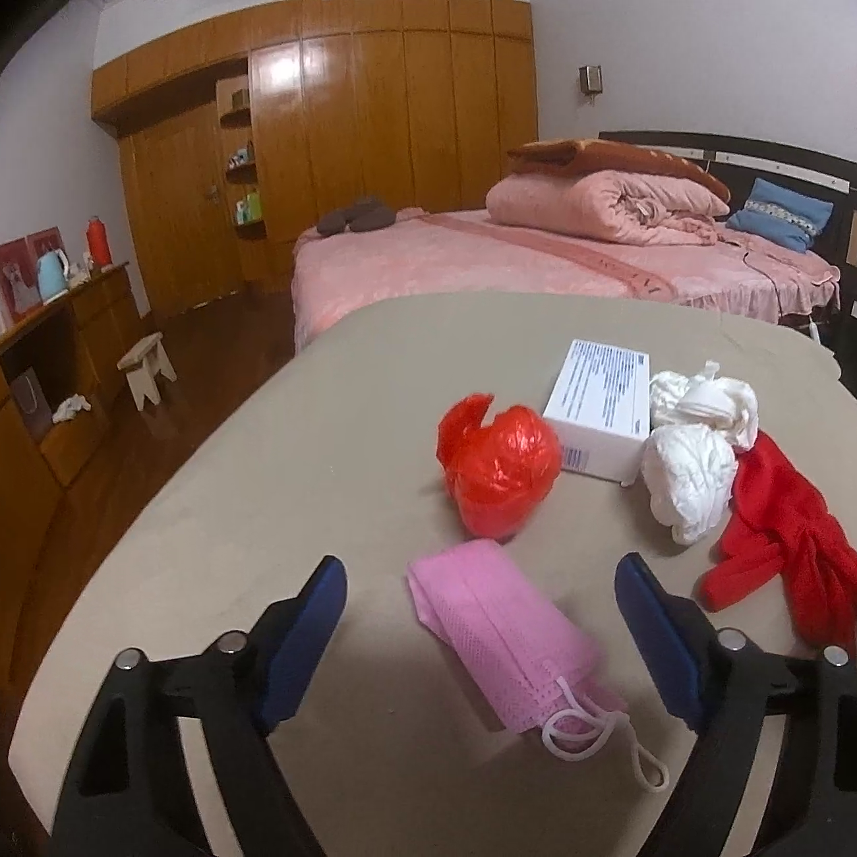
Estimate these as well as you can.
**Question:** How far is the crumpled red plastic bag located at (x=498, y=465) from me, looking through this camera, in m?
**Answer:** Roughly 0.151 meters

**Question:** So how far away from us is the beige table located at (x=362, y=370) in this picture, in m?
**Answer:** Roughly 0.319 meters

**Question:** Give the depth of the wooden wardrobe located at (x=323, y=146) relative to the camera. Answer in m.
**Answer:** Roughly 2.144 meters

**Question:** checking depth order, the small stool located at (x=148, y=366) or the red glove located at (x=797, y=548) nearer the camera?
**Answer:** The red glove

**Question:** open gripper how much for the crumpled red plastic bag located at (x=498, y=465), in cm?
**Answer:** Roughly 5.3 centimeters

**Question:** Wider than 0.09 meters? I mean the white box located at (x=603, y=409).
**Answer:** Nope

